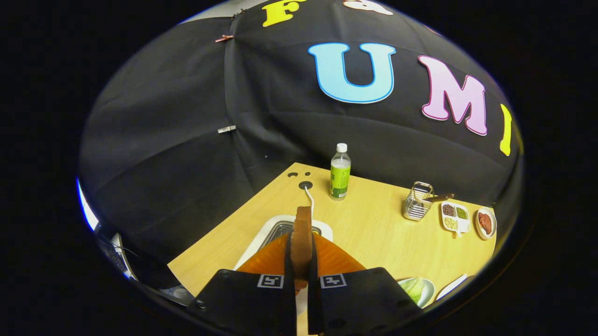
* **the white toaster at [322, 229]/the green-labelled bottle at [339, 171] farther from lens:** the green-labelled bottle
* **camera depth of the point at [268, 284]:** 2.3 inches
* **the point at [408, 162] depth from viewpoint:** 20.4 inches
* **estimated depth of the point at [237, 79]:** 24.0 inches
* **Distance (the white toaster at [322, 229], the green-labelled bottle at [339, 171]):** 10.5 inches
